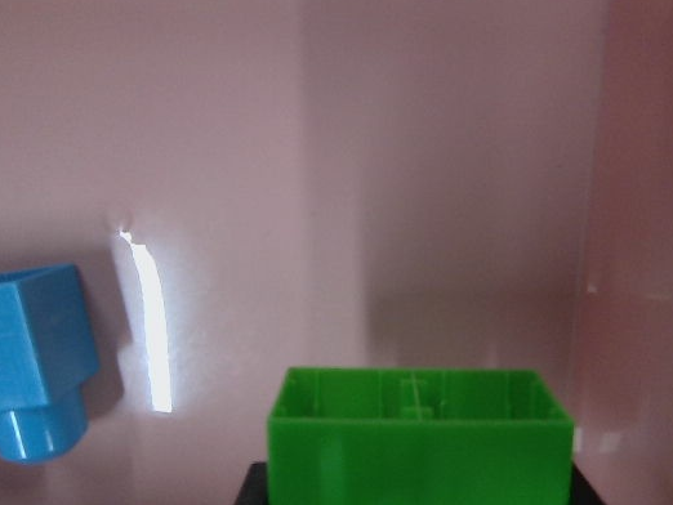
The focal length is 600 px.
camera range to the surface at [573, 174]: 19 cm
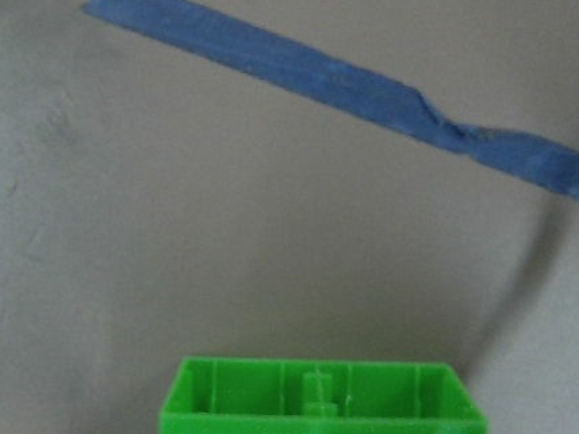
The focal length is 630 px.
camera range to the surface at [445, 223]: 15 cm
